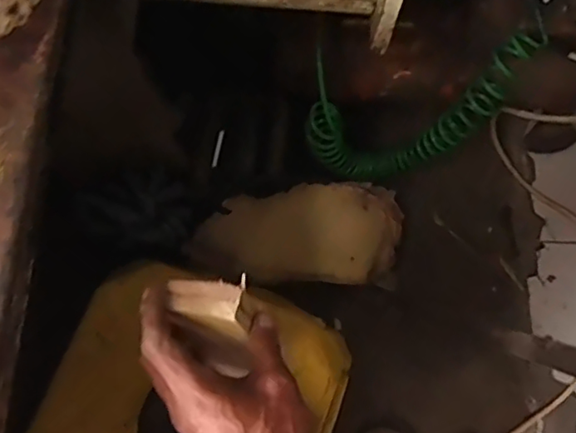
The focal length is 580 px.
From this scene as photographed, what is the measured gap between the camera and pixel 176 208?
3.105ft

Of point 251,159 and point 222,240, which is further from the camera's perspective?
point 251,159

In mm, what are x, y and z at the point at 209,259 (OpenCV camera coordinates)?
(-120, 65, 891)

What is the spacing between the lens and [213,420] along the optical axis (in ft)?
1.187

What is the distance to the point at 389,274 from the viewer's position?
104.9 centimetres

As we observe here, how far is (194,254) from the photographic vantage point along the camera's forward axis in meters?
0.884

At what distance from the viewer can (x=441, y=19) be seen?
0.902 meters

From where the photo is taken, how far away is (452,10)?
2.976 feet

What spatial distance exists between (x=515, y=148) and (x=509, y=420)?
1.717 ft

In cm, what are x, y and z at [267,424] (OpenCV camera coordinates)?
(-1.3, 13.0, 36.4)

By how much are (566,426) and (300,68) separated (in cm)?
76.5

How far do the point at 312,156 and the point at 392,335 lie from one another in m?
0.346

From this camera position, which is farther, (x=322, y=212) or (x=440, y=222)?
(x=440, y=222)

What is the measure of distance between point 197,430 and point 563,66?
0.829m

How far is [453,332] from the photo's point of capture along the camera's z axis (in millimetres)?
1038

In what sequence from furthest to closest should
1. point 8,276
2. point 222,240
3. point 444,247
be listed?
point 444,247 > point 222,240 > point 8,276

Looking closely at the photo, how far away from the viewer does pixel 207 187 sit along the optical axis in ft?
3.165

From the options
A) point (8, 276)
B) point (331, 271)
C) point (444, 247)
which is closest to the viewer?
point (8, 276)

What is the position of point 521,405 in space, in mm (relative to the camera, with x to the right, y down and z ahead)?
(411, 332, 1012)

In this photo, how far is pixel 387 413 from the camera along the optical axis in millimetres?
994

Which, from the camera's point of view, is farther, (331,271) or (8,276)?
(331,271)

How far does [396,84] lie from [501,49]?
6.60 inches

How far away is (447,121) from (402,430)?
0.535 meters
